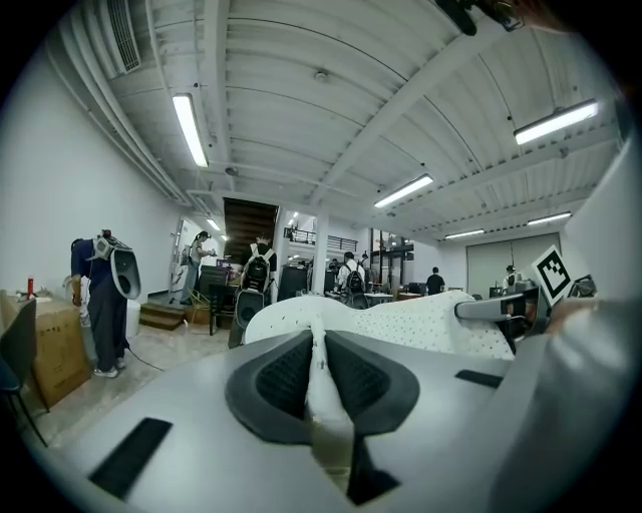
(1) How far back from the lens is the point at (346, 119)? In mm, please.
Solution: 1350 millimetres
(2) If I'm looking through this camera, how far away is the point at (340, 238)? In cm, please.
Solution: 465.0 centimetres
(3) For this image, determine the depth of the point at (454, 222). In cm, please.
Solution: 329.6 centimetres
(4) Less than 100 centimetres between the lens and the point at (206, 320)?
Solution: No
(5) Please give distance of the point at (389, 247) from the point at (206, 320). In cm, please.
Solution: 522.2 centimetres
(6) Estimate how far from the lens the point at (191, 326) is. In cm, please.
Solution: 206.2 centimetres
